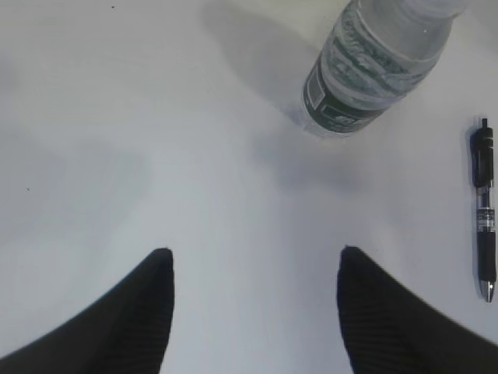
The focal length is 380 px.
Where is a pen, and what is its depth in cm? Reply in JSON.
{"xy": [481, 140], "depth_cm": 30.1}
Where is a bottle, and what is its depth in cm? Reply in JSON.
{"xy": [384, 44], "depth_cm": 18.0}
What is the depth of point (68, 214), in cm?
28.0
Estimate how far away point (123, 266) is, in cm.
27.7
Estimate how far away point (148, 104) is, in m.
0.295
